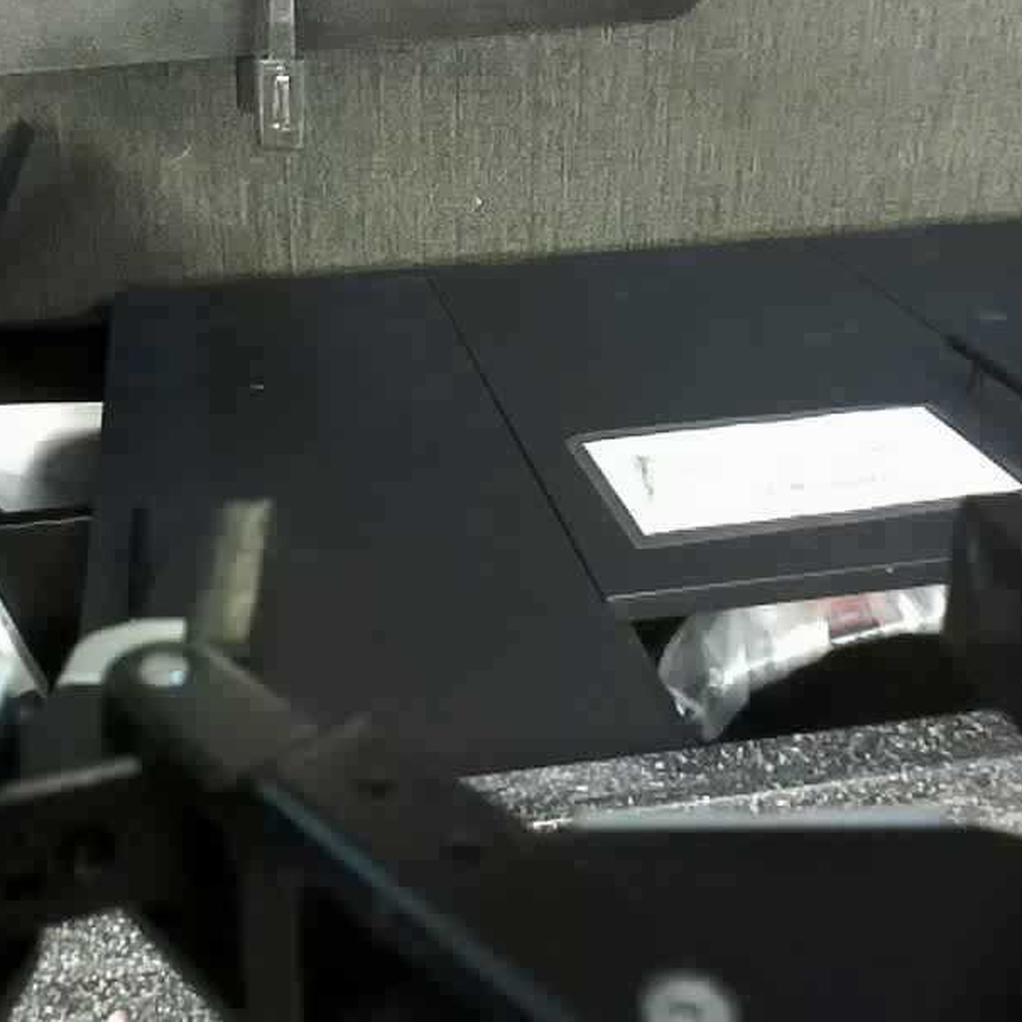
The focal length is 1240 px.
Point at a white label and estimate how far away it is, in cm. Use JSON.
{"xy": [852, 462], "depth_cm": 88.8}
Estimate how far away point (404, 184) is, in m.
1.287
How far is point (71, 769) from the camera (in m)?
0.111
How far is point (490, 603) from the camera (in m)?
0.743
